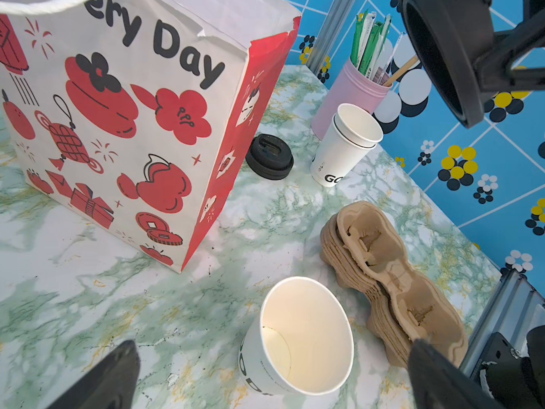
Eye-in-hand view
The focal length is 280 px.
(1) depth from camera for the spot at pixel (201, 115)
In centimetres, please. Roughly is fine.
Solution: 18 cm.
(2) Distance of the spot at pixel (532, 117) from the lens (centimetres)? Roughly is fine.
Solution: 53 cm.
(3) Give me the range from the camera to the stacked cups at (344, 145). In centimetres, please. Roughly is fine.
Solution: 45 cm.
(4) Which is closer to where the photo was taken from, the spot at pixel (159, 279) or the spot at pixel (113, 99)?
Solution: The spot at pixel (113, 99).
